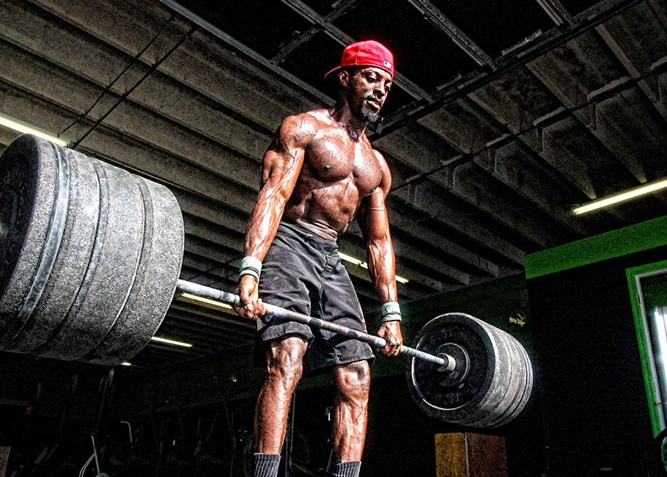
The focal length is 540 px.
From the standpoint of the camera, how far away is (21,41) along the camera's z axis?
357 centimetres

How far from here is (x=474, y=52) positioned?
333cm

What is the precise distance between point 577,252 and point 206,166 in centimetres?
418

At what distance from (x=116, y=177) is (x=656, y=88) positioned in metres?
4.23

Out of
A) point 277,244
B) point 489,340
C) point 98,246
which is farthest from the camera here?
point 489,340

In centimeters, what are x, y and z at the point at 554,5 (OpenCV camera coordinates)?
(122, -129, 297)

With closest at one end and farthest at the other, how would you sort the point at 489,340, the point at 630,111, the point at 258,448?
1. the point at 258,448
2. the point at 489,340
3. the point at 630,111

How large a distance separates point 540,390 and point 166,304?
5379 millimetres

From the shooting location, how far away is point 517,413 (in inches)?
98.1

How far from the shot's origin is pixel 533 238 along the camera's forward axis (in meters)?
6.19

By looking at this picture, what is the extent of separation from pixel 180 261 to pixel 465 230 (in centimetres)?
505

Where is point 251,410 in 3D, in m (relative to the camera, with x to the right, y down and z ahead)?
(-1.32, 2.78, 8.75)

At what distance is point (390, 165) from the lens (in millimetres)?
5135

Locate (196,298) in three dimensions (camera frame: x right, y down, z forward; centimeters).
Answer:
(-204, 89, 811)

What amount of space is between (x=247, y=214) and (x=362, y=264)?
1790 mm

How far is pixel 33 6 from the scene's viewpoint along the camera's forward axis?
3.51 m

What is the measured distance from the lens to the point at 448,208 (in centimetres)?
592

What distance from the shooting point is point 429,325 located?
8.54 ft

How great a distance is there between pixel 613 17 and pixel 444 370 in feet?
8.80

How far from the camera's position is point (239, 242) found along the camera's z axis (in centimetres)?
644

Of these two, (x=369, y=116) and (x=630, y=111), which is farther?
(x=630, y=111)

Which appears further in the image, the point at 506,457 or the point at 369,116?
the point at 506,457
